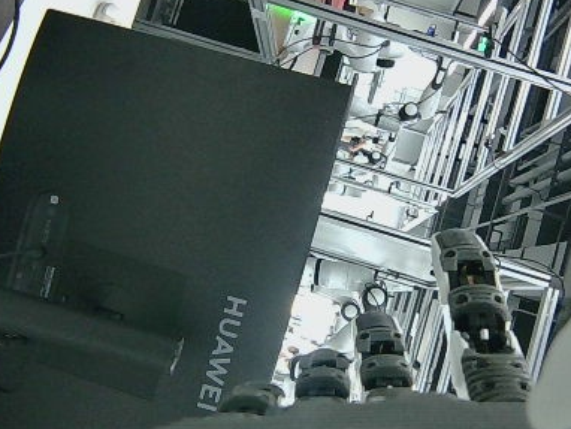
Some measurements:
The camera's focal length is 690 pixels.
Which is at less depth: the surface at 431,45 or the surface at 91,45? Tell me briefly.
Pretty sure it's the surface at 91,45.
Report the point-to-point distance between the surface at 91,45 and the surface at 108,215. [inches] Tell me briefly.
Approximately 6.5 inches.
In this picture, how far from the camera is the surface at 268,142, in inches? Tell me briefly.
It's about 25.5 inches away.
I want to know how far the surface at 30,215 is from the camera. [inches] Tell me briefly.
About 27.0 inches from the camera.
depth of the surface at 44,236
[inches] Tell me briefly.
26.9 inches, roughly.
The surface at 431,45 to the surface at 30,215, how far, in inches? Tell me briefly.
Best guess: 72.6 inches.
How far does the camera sit from the surface at 69,257, in inches? Tell me briefly.
Roughly 26.6 inches from the viewpoint.
